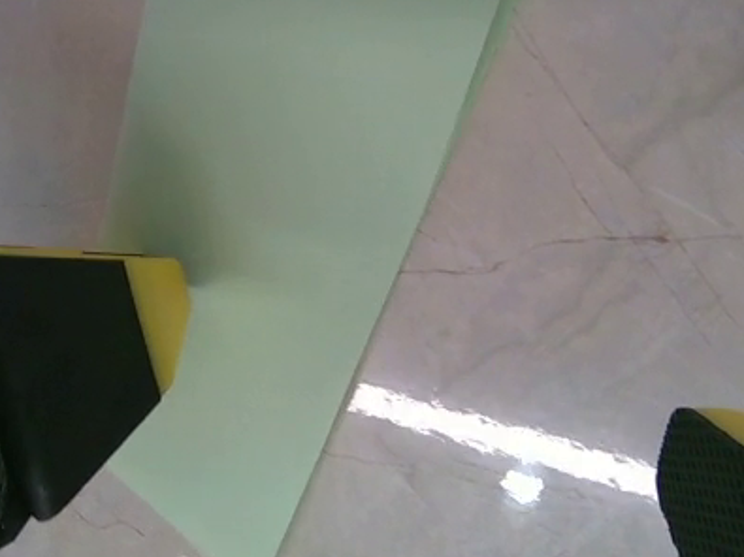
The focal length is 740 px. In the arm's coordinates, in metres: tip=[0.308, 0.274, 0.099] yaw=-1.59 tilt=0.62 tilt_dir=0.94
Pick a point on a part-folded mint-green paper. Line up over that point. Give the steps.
Part-folded mint-green paper: at (319, 40)
Spot straight below the gripper: (524, 283)
Gap right in the image: about -0.052 m
Gap up in the image: about 0.057 m
Image right, in the arm's axes = (cos(yaw), sin(yaw)) = (cos(-1.59), sin(-1.59)) = (-0.019, -1.000)
Image up, in the arm's axes = (-sin(yaw), cos(yaw)) = (1.000, -0.019)
Move = gap right * image right + gap up * image up = -0.052 * (-0.019, -1.000) + 0.057 * (1.000, -0.019) = (0.058, 0.051) m
Target = tip + move = (0.308, 0.274) + (0.058, 0.051) = (0.366, 0.325) m
Length of the move = sqrt(0.058^2 + 0.051^2) = 0.077 m
Lined up before moving (within 0.02 m)? 0.077 >= 0.02, so no
